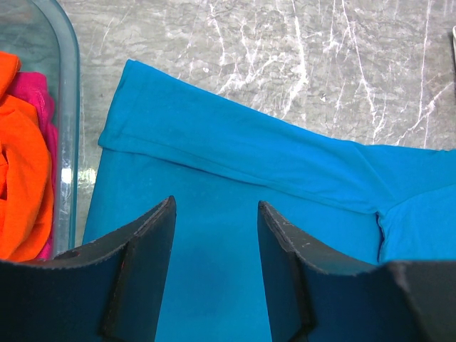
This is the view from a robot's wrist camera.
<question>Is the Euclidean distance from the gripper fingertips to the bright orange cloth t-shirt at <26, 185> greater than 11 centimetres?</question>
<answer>yep</answer>
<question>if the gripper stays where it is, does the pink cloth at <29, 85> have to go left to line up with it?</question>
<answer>nope</answer>
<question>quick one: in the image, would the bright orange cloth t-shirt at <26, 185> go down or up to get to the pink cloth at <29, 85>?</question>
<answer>up</answer>
